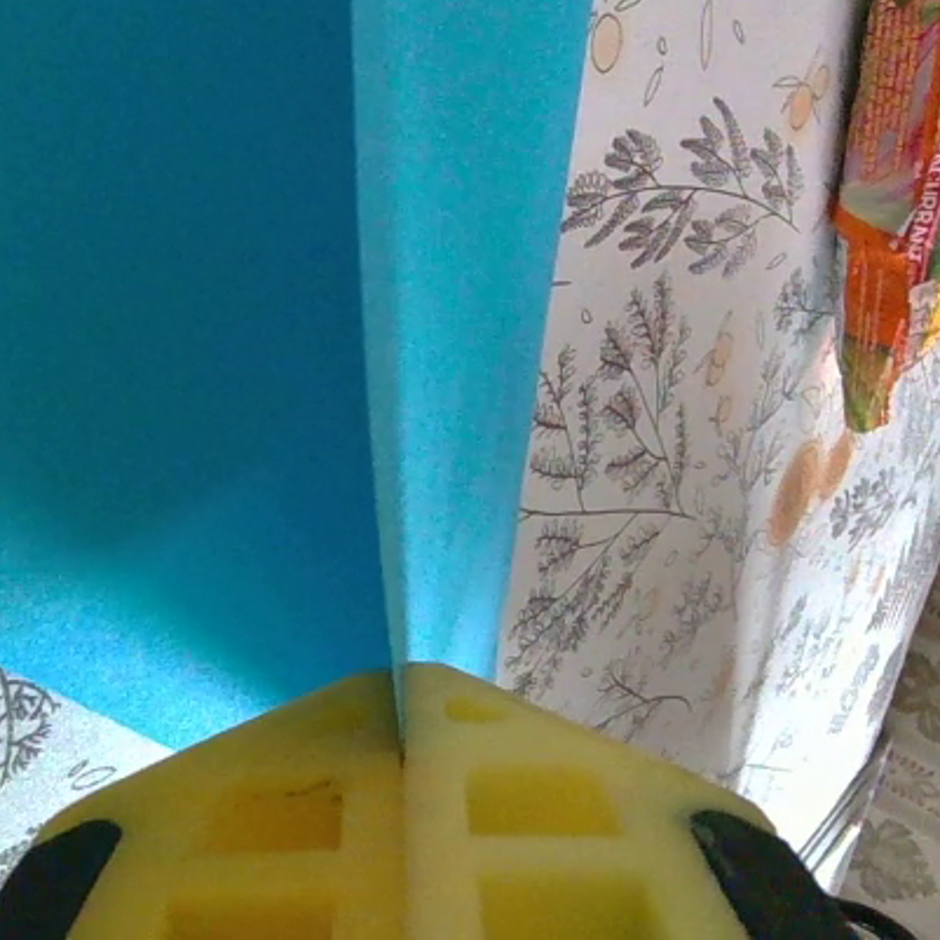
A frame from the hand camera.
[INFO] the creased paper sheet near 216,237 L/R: Left.
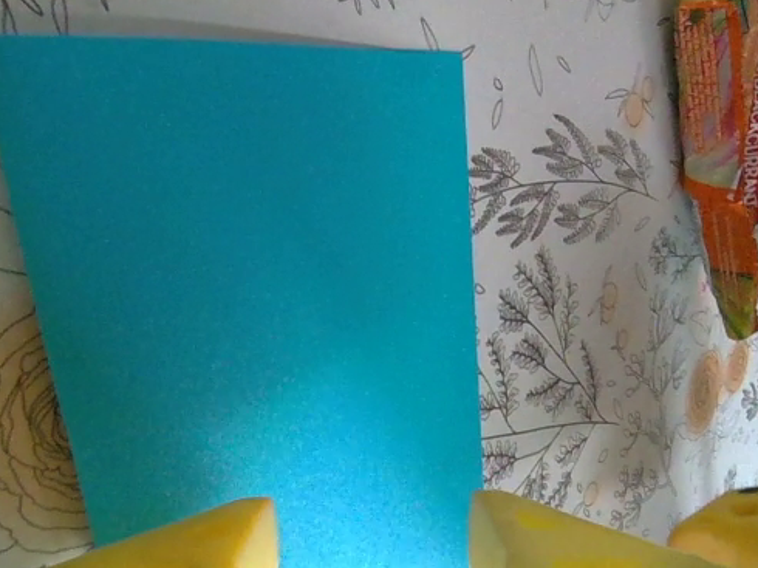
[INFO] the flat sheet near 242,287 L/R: Left.
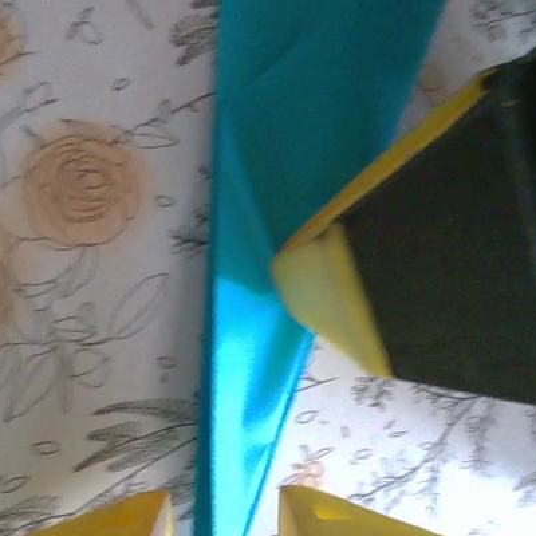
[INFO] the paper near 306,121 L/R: Right.
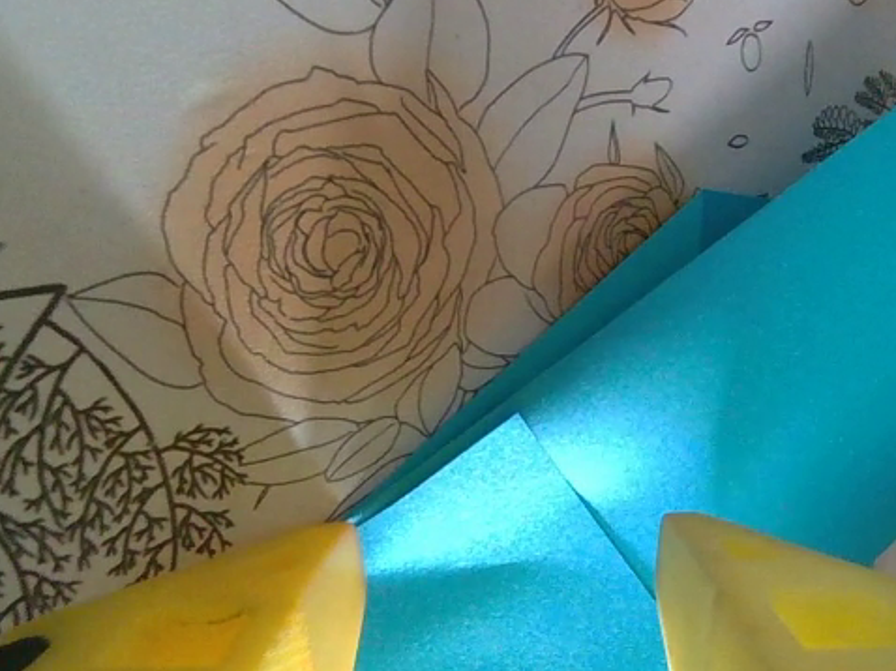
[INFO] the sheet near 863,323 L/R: Right.
